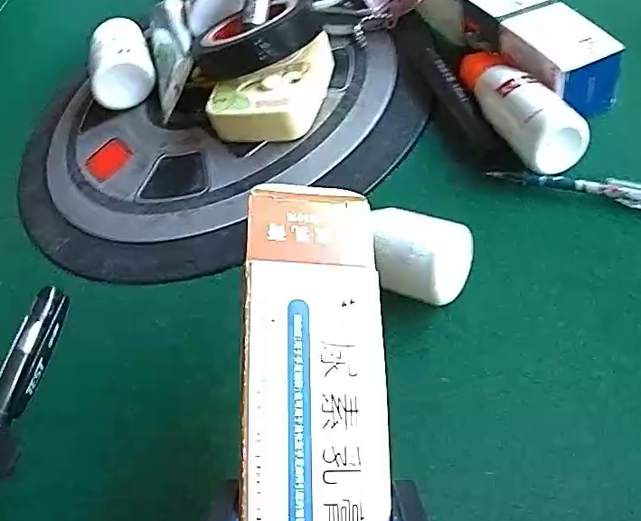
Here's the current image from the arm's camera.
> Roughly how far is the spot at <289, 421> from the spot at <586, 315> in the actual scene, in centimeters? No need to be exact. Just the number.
12
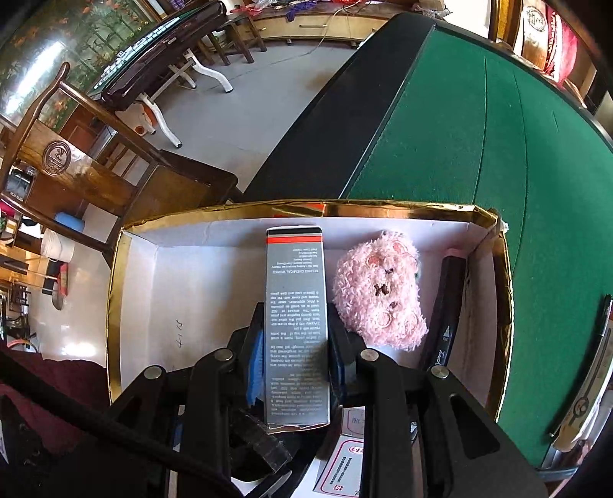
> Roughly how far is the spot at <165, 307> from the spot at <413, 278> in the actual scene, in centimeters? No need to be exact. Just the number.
16
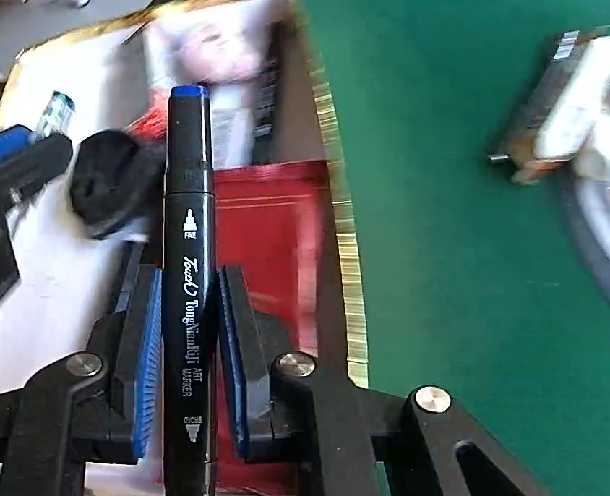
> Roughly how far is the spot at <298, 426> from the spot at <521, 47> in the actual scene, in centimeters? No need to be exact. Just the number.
30
